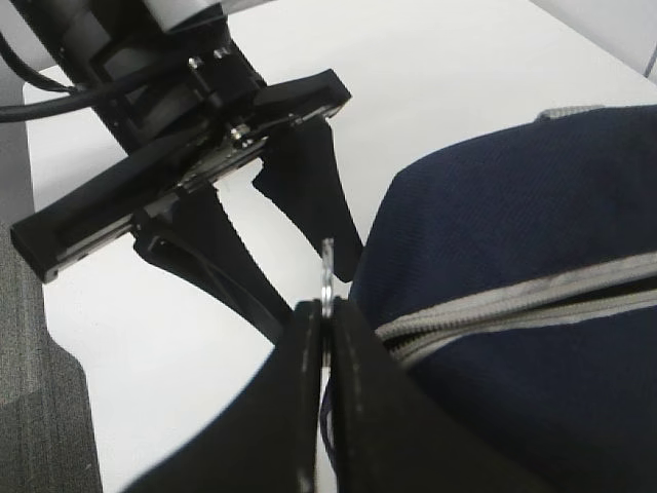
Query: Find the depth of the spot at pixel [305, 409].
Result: 2.9 inches
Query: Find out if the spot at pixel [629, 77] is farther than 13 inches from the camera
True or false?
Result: true
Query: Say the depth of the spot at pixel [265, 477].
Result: 2.3 inches
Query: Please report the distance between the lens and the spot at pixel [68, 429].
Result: 46.3 inches
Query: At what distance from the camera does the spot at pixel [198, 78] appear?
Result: 7.4 inches
